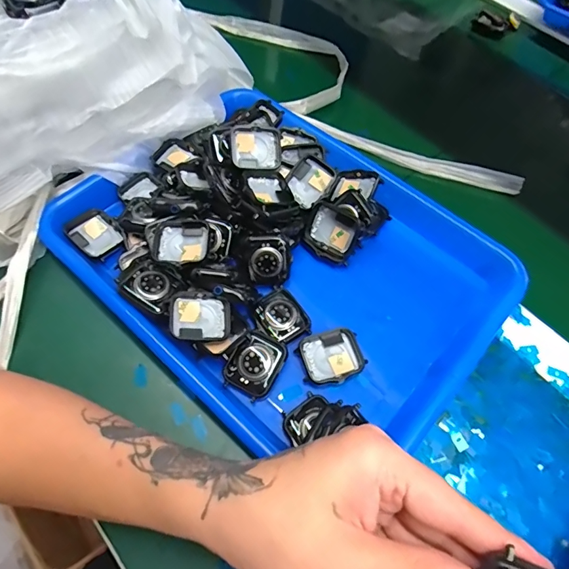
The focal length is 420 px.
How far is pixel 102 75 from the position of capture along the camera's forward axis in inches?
12.63

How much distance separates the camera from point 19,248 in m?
0.331

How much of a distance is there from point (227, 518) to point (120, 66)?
0.320 meters

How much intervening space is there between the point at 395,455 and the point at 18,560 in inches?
33.50

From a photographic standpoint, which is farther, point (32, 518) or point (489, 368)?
point (32, 518)

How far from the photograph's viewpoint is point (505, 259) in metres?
0.342

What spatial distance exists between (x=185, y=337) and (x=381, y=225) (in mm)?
198

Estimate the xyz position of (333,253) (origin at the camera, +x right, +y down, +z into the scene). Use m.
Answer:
(0.042, -0.026, 0.358)

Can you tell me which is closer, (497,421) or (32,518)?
(497,421)

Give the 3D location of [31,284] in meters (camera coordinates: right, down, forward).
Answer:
(-0.207, 0.000, 0.348)

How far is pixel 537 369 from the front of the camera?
32.7 cm

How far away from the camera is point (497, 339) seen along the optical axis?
33.7 cm

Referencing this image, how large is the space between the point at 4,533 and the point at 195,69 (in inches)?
33.13

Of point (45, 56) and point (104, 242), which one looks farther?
point (104, 242)

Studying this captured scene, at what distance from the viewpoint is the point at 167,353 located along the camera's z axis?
29.7cm

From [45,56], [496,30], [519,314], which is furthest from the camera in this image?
[496,30]

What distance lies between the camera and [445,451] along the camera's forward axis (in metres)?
0.296

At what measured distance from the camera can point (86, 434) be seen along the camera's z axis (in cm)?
22.3

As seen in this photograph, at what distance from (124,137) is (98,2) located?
3.88 inches

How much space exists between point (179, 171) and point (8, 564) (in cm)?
77.8

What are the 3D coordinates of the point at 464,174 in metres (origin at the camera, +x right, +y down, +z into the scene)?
(0.181, -0.110, 0.426)

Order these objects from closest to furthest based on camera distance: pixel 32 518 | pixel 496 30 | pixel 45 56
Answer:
1. pixel 45 56
2. pixel 496 30
3. pixel 32 518

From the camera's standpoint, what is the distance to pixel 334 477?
0.590 ft
